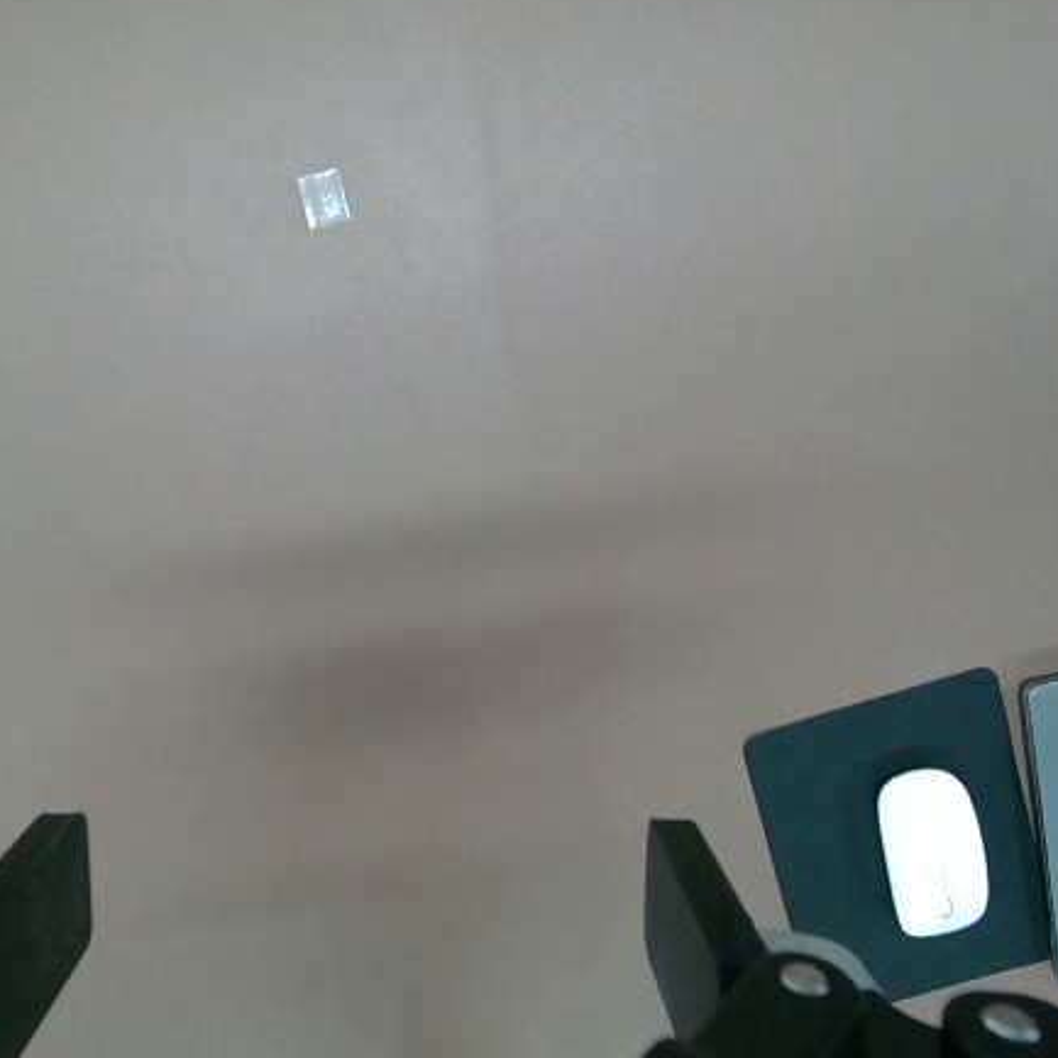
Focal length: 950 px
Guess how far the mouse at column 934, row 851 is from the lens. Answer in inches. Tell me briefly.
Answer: Along the camera's viewing axis, the mouse at column 934, row 851 is 22.7 in out.
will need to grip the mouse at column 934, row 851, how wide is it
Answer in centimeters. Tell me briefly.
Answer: Edge to edge, the mouse at column 934, row 851 spans 5.9 cm.
